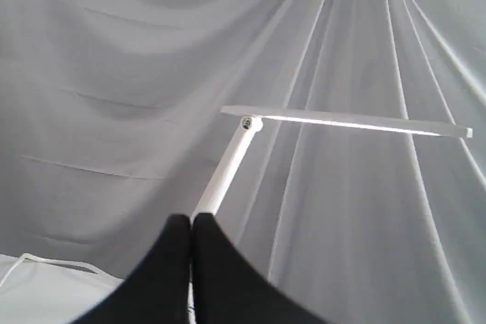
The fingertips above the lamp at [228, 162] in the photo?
no
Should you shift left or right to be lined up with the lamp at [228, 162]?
right
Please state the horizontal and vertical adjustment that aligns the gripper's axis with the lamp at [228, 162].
right: 2.3 in, then down: 5.8 in
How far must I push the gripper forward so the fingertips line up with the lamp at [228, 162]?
approx. 16.3 in
